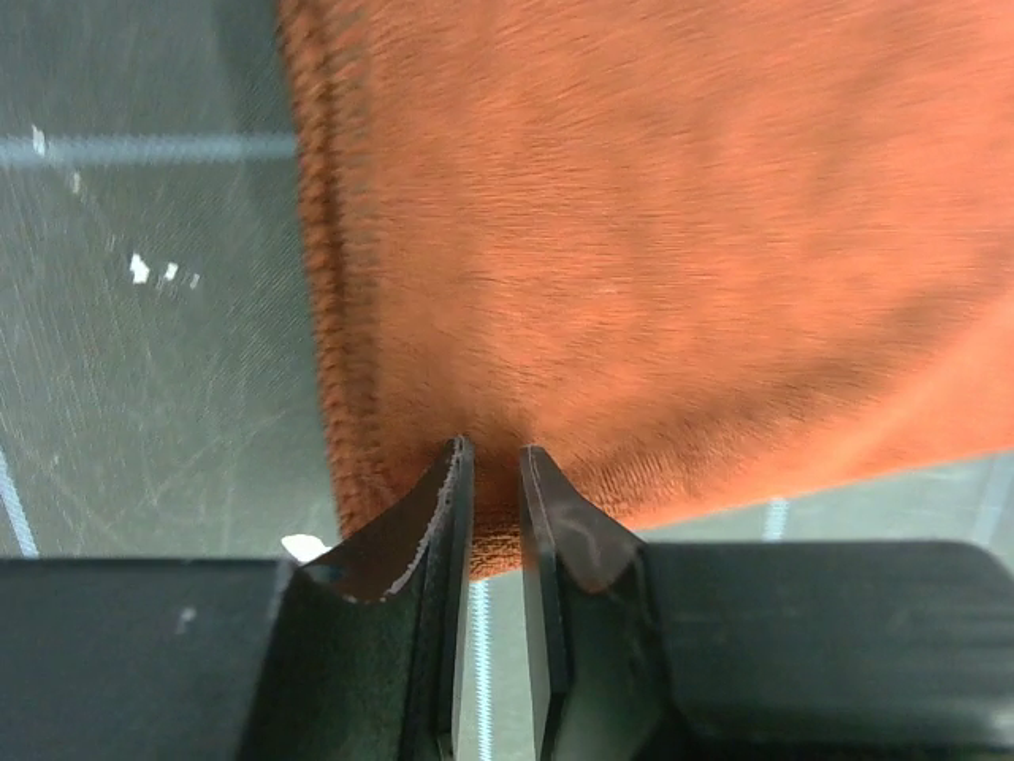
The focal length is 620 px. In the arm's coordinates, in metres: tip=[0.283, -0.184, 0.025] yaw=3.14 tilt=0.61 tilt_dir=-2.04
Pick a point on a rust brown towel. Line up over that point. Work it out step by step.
Rust brown towel: pixel (688, 246)
Where the gripper would land: (487, 449)
Offset right in the image ~ 0.049 m
Offset up in the image ~ 0.048 m
Image right, in the arm's axes = (cos(yaw), sin(yaw)) = (cos(3.14), sin(3.14)) = (-1.000, 0.002)
Image up, in the arm's axes = (-sin(yaw), cos(yaw)) = (-0.002, -1.000)
Move = offset right * image right + offset up * image up = 0.049 * (-1.000, 0.002) + 0.048 * (-0.002, -1.000) = (-0.049, -0.048) m
Goal = tip + move = (0.283, -0.184) + (-0.049, -0.048) = (0.234, -0.232) m
Distance to move = sqrt((-0.049)**2 + (-0.048)**2) = 0.069 m
Lined up before the move (within 0.02 m)? 0.069 >= 0.02, so no
